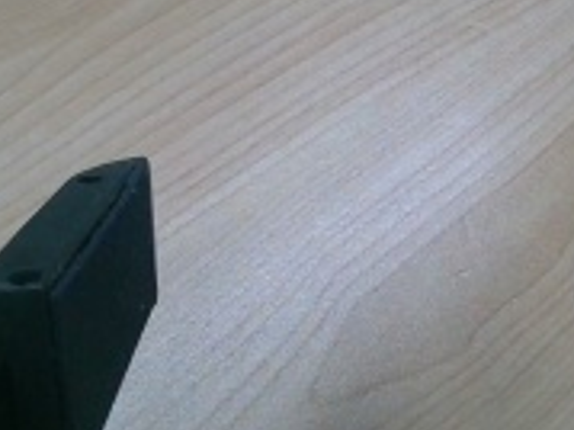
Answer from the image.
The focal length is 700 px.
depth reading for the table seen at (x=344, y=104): 7in
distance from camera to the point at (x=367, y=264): 6in
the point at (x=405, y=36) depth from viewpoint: 8in
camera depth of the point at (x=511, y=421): 5in
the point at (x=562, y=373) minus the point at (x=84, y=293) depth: 3in
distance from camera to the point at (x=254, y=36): 8in
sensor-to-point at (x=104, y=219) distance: 3in
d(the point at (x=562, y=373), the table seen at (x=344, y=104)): 3in
